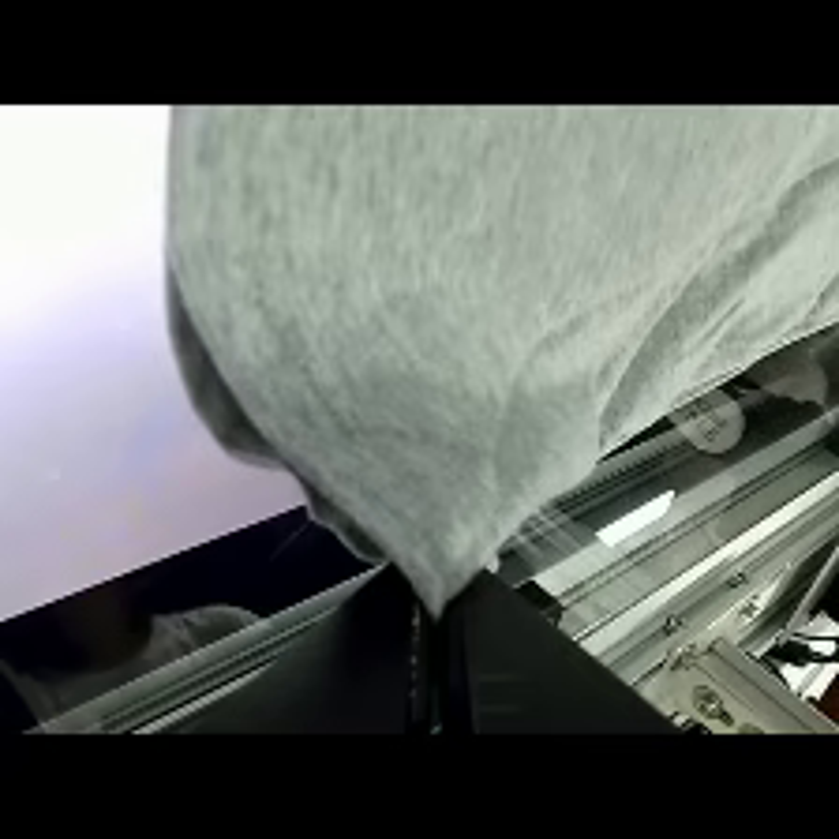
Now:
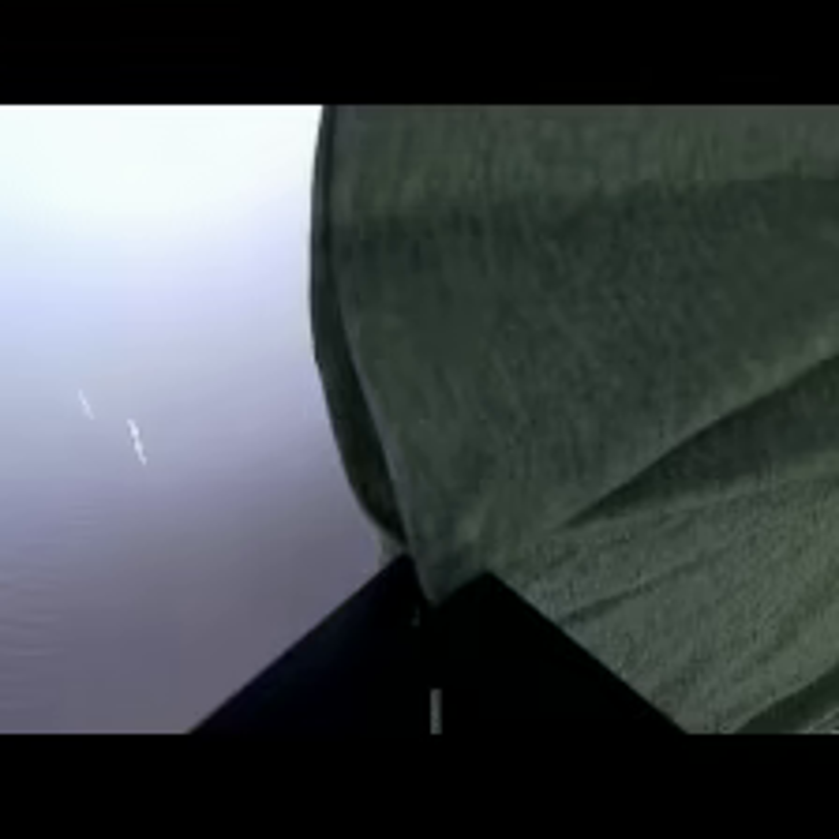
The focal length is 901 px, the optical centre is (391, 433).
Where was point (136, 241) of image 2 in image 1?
out of view
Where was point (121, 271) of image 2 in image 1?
out of view
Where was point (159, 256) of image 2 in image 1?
out of view
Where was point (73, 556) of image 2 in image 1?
out of view
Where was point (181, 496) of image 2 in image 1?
out of view
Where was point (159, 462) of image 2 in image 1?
out of view
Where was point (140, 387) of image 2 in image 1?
out of view
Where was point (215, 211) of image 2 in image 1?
out of view
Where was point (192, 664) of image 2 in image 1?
out of view
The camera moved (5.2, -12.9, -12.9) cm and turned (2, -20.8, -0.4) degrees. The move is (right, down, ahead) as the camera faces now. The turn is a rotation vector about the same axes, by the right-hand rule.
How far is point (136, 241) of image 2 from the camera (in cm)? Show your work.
Same point in image 1: out of view, so can't triangulate
Estimated depth ≈ 19.4 cm
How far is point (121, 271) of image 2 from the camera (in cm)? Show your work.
Same point in image 1: out of view, so can't triangulate
Estimated depth ≈ 19.6 cm
